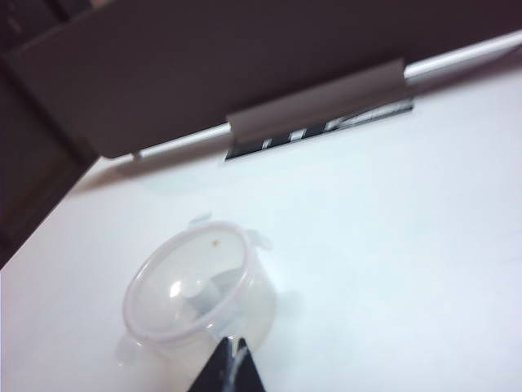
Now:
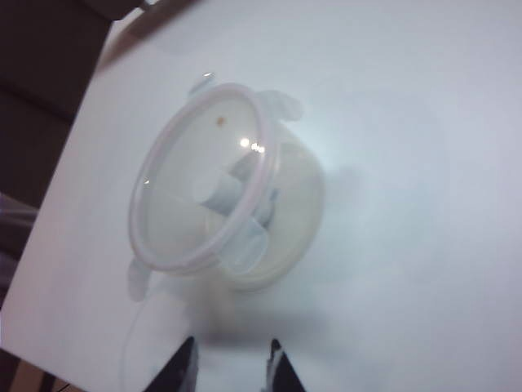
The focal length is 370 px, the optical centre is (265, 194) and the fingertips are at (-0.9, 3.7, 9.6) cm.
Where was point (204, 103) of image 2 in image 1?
[203, 229]
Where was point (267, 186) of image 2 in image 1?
[245, 291]
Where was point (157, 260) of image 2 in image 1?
[150, 334]
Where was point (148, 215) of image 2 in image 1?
[139, 301]
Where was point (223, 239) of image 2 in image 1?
[208, 322]
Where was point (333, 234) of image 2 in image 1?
[280, 335]
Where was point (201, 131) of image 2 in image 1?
[198, 247]
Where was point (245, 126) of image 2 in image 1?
[233, 249]
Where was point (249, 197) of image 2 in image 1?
[233, 294]
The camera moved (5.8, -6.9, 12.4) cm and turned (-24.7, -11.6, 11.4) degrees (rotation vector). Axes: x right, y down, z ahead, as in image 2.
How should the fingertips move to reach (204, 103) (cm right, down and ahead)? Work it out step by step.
Match in image 1: (203, 229)
Lens distortion: small
Corrected for the turn = (203, 229) rotated by (24.7, 11.6, -11.4) degrees = (270, 70)
Disparity in x = 270 − 204 = 66 px
Pixels from centre = 270 − 265 = 5 px
Depth = (focal length × move right − pixels from centre × move ahead) ÷ disparity = (370 × 5.8 − 5 × 12.4) ÷ 66 = (2146 − 62) ÷ 66 = 2084 ÷ 66 = 31.6 cm
Right of the camera = (x − centre x) × depth ÷ focal length = (204 − 265) × 31.6 ÷ 370 = -5.2 cm
Down from the camera = (y − centre y) × depth ÷ focal length = (103 − 194) × 31.6 ÷ 370 = -7.8 cm
Offset = (right, down, depth) − fingertips = (-5.2, -7.8, 31.6) − (-0.9, 3.7, 9.6) = (-4.3, -11.5, 22.0) cm
Is that point where the fingertips would close? no
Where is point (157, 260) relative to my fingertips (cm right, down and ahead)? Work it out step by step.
Match in image 1: (150, 334)
Lens distortion: small
Corrected for the turn = (150, 334) rotated by (24.7, 11.6, -11.4) degrees = (245, 178)
Disparity in x = 245 − 157 = 88 px
Pixels from centre = 245 − 265 = -20 px
Depth = (focal length × move right − pixels from centre × move ahead) ÷ disparity = (370 × 5.8 − (-20) × 12.4) ÷ 88 = (2146 − (-248)) ÷ 88 = 2394 ÷ 88 = 27.2 cm
Right of the camera = (x − centre x) × depth ÷ focal length = (157 − 265) × 27.2 ÷ 370 = -7.9 cm
Down from the camera = (y − centre y) × depth ÷ focal length = (260 − 194) × 27.2 ÷ 370 = 4.9 cm
Offset = (right, down, depth) − fingertips = (-7.9, 4.9, 27.2) − (-0.9, 3.7, 9.6) = (-7.0, 1.2, 17.6) cm
Is that point where the fingertips would close? no
